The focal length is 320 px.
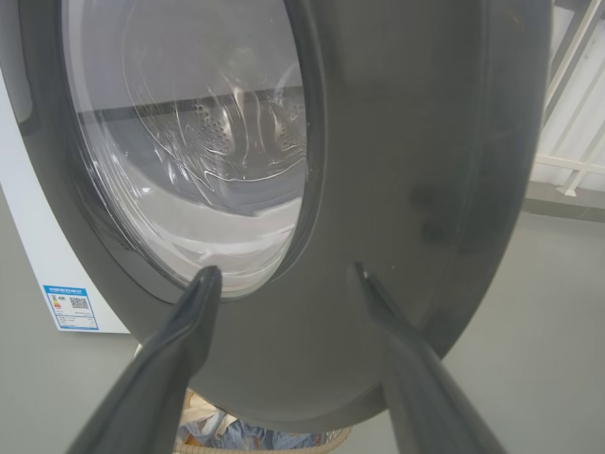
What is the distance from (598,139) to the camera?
51.50 inches

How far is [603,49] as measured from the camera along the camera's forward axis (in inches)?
44.67

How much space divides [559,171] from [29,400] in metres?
1.904

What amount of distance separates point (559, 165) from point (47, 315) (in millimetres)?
1852

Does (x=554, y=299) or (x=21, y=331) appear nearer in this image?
(x=21, y=331)

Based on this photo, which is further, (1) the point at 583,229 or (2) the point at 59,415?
(1) the point at 583,229

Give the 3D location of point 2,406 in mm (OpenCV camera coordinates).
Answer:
(-450, 270, 457)

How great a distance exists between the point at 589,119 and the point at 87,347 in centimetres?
182.8

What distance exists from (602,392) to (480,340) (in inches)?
9.86

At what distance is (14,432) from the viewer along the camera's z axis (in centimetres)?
43.5

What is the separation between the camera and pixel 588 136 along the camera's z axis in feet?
4.337

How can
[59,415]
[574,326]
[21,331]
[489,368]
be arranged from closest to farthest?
1. [59,415]
2. [21,331]
3. [489,368]
4. [574,326]

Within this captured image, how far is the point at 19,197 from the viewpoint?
40.4cm

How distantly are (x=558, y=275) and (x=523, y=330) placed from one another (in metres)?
0.351

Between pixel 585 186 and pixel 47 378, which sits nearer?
pixel 47 378

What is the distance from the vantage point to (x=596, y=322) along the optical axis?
84.1 centimetres

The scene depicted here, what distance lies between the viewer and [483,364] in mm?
679

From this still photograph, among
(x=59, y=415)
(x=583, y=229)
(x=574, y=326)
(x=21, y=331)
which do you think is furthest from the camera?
(x=583, y=229)

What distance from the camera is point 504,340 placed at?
74.1 centimetres

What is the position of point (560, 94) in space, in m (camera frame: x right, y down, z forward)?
(1.013, -0.519, 1.241)

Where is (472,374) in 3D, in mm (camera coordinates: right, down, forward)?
(339, 295, 652)

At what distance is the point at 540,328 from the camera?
794 mm

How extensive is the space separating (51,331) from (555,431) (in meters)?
0.931
